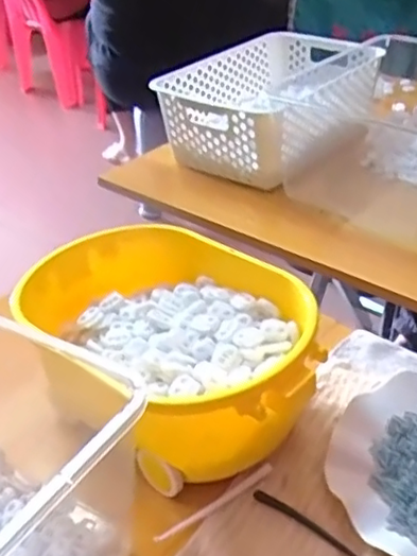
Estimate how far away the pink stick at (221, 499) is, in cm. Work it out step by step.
Opposite edges: (158, 541), (271, 466)
Actual size ~ 9.5 cm
Apparent size = sqrt((271 - 158)**2 + (541 - 466)**2) = 136 px
Focal length ~ 660 px
Distance = focal length * actual size / apparent size = 660 * 9.5 / 136 = 46.1 cm
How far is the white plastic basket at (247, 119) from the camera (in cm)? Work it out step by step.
Opposite edges: (162, 119), (342, 119)
Actual size ~ 26.1 cm
Apparent size = 342 - 162 = 180 px
Distance = focal length * actual size / apparent size = 660 * 26.1 / 180 = 95.7 cm
